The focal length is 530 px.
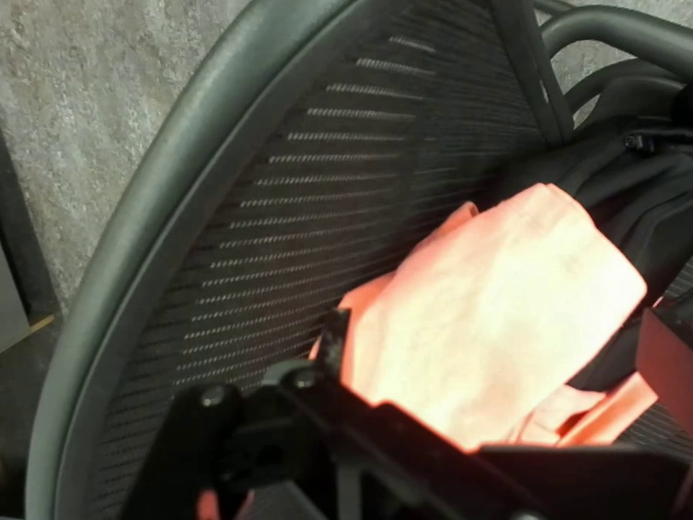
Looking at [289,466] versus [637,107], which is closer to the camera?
[289,466]

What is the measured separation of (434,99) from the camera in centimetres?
23.1

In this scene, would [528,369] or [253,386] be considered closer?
[528,369]

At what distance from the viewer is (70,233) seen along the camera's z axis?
1.689 meters

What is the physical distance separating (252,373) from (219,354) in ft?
0.111

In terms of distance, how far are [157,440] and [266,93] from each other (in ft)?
0.347

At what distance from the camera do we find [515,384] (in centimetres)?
22.0

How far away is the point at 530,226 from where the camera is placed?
0.792 ft

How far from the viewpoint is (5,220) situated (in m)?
1.760

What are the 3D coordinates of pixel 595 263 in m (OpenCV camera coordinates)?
(0.106, 0.002, 0.218)

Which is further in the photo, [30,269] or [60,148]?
[30,269]

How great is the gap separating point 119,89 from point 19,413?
4.406ft

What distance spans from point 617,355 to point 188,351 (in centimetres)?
22.2

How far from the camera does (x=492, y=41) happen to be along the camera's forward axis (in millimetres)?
240

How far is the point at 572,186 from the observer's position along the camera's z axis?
0.992ft

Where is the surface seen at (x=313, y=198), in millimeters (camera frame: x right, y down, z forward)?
(-13, -25, 218)

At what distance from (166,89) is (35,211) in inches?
25.79

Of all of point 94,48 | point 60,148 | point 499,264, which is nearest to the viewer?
point 499,264

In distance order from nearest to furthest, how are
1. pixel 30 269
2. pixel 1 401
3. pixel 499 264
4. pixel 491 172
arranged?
pixel 499 264
pixel 491 172
pixel 30 269
pixel 1 401

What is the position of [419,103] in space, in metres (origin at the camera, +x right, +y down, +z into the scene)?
(0.031, -0.067, 0.225)

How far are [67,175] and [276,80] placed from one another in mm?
1658

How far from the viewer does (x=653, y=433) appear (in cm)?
68.6

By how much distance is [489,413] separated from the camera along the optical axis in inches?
8.76
